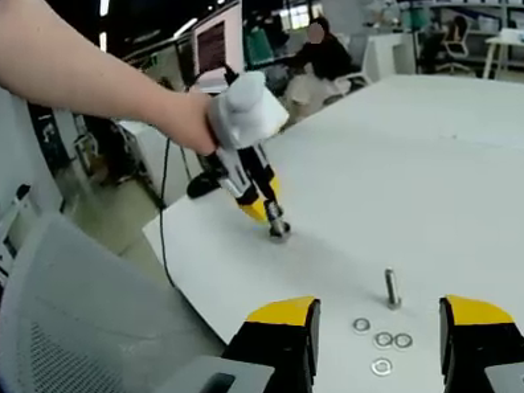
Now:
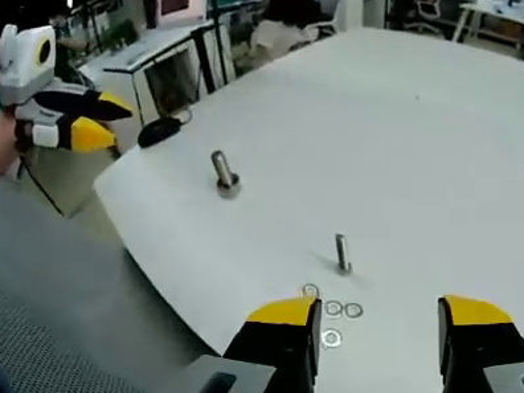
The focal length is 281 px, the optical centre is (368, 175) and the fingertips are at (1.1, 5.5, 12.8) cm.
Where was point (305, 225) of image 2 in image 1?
[355, 263]
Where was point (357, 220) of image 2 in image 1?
[404, 253]
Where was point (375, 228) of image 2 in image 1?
[420, 259]
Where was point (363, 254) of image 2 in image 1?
[411, 287]
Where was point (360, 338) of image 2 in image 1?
[409, 366]
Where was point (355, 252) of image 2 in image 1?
[403, 285]
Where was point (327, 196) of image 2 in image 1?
[375, 236]
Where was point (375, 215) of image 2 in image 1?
[421, 250]
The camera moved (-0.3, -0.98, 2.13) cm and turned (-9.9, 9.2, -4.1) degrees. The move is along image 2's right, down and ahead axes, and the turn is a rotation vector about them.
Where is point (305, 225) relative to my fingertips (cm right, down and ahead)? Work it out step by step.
Same point in image 1: (355, 263)
Lens distortion: too large to triangulate
Depth ≈ 33.6 cm
Right of the camera ≈ -7.8 cm
Down from the camera ≈ 6.2 cm
From the fingertips = (right, down, depth) − fingertips = (-7.8, 6.2, 33.6) − (1.1, 5.5, 12.8) = (-8.9, 0.7, 20.8) cm
Between the fingers? no
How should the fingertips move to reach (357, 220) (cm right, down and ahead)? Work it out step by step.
Same point in image 1: (404, 253)
Lens distortion: too large to triangulate
Depth ≈ 34.5 cm
Right of the camera = (x − centre x) × depth / focal length = (357 − 368) × 34.5 / 281 = -1.4 cm
Down from the camera = (y − centre y) × depth / focal length = (220 − 175) × 34.5 / 281 = 5.5 cm
From the fingertips = (right, down, depth) − fingertips = (-1.4, 5.5, 34.5) − (1.1, 5.5, 12.8) = (-2.5, 0.0, 21.7) cm
Between the fingers? no
